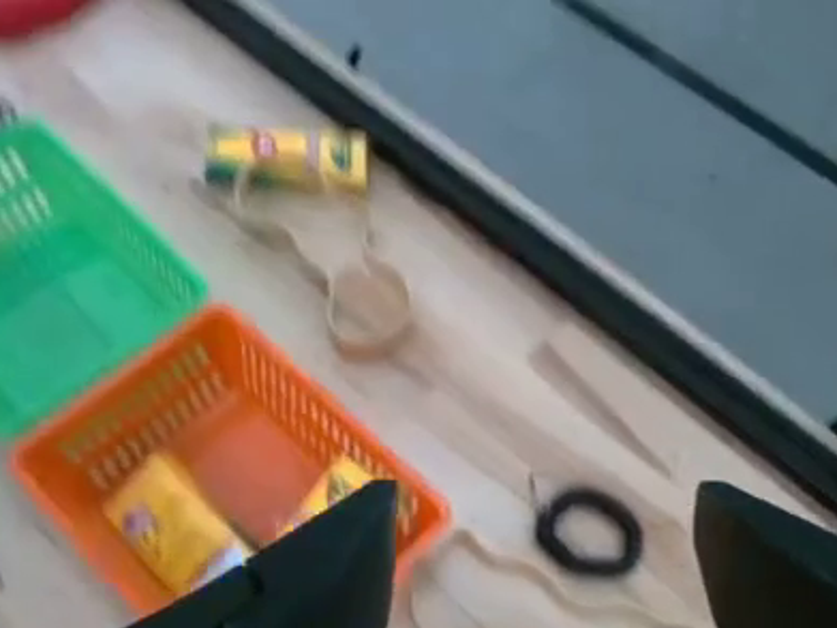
**How much more must the gripper move forward for its fingers to be level with the green tray at (22, 279)? (in inches)**
11.1 in from the fingertips.

**remaining fingertip advance to the orange tray at (212, 399)? (in inches)**
About 9.2 in.

**In this wrist-cam shot, is the green tray at (22, 279) right of the fingers?**
no

**sideways move needed to align with the orange tray at (212, 399)? (in inches)**
Should be 5.9 in to the left.

